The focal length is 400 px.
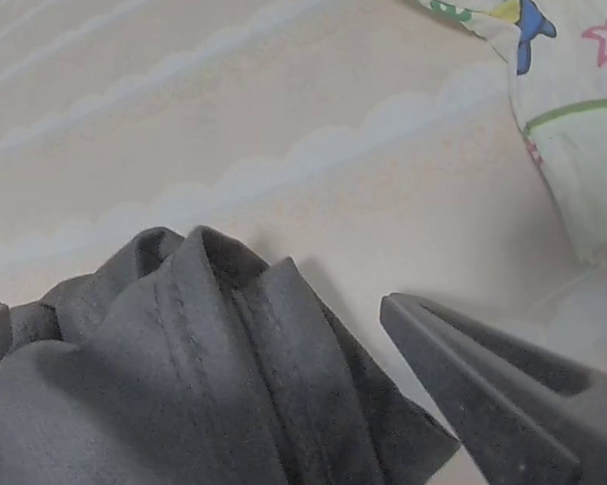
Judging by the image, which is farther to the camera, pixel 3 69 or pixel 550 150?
pixel 3 69

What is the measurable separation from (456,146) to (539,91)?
0.03 m

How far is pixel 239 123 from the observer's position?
15.3cm

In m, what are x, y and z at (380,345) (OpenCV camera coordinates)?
(0.021, 0.028, 0.115)

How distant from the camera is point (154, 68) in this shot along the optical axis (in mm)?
180

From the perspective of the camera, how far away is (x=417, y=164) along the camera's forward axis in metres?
0.13

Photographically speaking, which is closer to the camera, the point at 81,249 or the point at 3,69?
the point at 81,249

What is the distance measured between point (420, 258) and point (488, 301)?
0.071 feet

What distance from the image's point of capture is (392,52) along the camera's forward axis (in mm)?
142

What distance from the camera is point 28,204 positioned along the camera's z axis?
0.577 feet

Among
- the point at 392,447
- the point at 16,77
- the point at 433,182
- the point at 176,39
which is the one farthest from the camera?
the point at 16,77

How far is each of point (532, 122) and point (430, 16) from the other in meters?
0.06

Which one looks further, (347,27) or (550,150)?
(347,27)

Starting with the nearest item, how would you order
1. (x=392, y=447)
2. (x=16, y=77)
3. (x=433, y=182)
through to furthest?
(x=392, y=447) < (x=433, y=182) < (x=16, y=77)

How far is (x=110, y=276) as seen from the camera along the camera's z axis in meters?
0.12

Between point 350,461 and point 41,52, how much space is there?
29.4 cm

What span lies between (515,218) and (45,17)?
0.34 meters

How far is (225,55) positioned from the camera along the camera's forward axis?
0.17 meters

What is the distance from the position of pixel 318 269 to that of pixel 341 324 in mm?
18

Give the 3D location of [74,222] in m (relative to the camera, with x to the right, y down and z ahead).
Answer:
(-0.099, -0.004, 0.163)

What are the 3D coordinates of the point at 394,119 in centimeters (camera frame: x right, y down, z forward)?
(3.2, -3.9, 13.5)

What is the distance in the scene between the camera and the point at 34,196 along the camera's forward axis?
0.18m

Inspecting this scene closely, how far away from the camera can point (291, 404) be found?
0.10m
